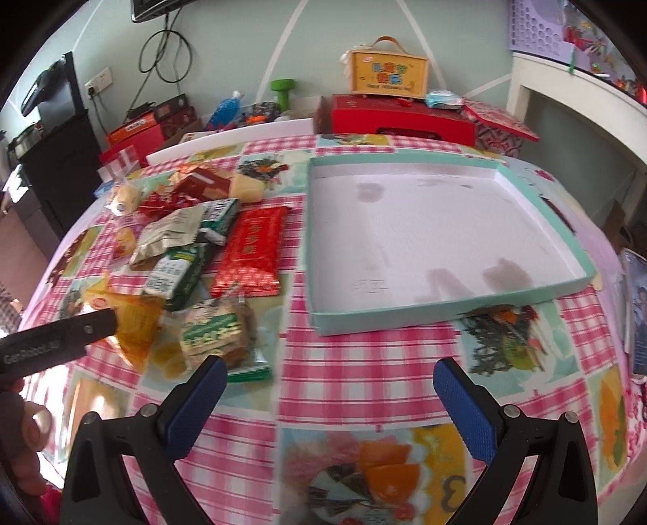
Question: Give the 3D distance separating the point at column 398, row 386 and the point at column 457, row 240. Report lengths in centimetres.
Answer: roughly 15.5 centimetres

Question: Taking 31 centimetres as the threshold, is the point at column 235, row 333 beyond it from the camera? (yes/no)
Answer: no

Question: How much is the distance from the point at column 445, row 274 to the point at column 426, row 467 (centimetres)?
Answer: roughly 15.2 centimetres

Question: Estimate the distance that separates the point at column 246, row 458 and the point at column 235, row 333. Report lengths in centimetres.
Answer: roughly 8.4 centimetres

Question: Which one is deeper in the image, the point at column 457, row 240 or the point at column 246, row 458?
Answer: the point at column 457, row 240

Question: In terms of distance from the camera, does the point at column 255, row 361 exceed the point at column 426, row 467? (yes/no)
Answer: yes

Question: Where along the depth axis is the point at column 445, row 274, counting from the camera (centimetres)?
Answer: roughly 19.6 centimetres

Question: What's the camera's distance to the point at column 398, row 386 (centimetres)?
Answer: roughly 14.8 centimetres

